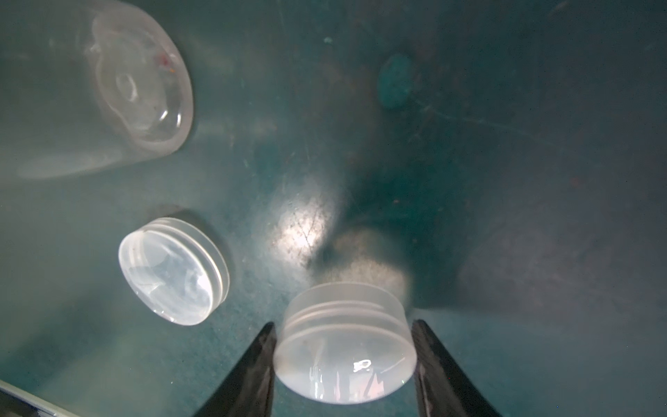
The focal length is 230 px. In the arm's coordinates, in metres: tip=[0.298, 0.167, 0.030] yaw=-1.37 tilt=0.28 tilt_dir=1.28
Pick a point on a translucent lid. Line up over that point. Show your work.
Translucent lid: pixel (345, 346)
Where the gripper would land: (343, 336)
Offset right in the image ≈ 0.005 m
Offset up in the image ≈ 0.012 m (measured parallel to the ground, though from here the point appears below the landing spot)
Image right, in the arm's axes = (cos(yaw), sin(yaw)) = (cos(-1.37), sin(-1.37)) = (0.199, -0.980)
Image up, in the arm's axes = (-sin(yaw), cos(yaw)) = (0.980, 0.199)
Move = offset right × image right + offset up × image up = 0.005 × (0.199, -0.980) + 0.012 × (0.980, 0.199) = (0.013, -0.003) m
Target = tip + move = (0.298, 0.167) + (0.013, -0.003) = (0.311, 0.164) m
Distance to move = √(0.013² + (-0.003)²) = 0.013 m
Lined up before the move (within 0.02 m)? 0.013 < 0.02, so yes
